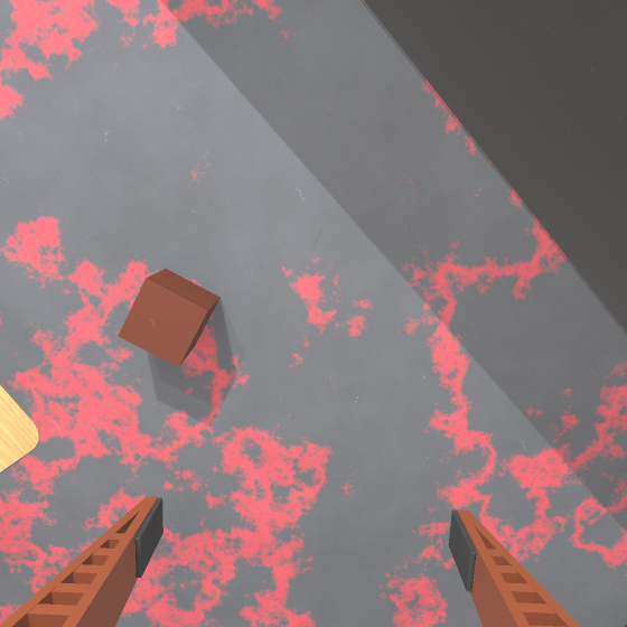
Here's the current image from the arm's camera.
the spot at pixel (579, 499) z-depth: 12 in
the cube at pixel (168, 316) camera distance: 9 in
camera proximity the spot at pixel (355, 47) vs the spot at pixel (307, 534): the spot at pixel (355, 47)
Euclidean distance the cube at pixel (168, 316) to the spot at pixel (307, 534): 6 in
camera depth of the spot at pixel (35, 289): 10 in
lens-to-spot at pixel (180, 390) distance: 11 in
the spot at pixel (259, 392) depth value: 11 in
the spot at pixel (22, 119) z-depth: 10 in
